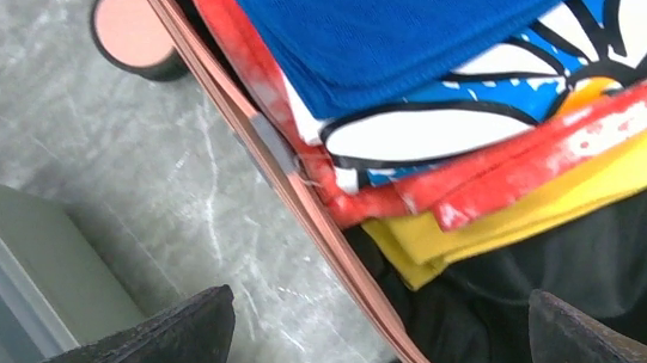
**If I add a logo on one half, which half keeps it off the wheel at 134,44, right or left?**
right

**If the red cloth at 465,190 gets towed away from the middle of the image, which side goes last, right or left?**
left

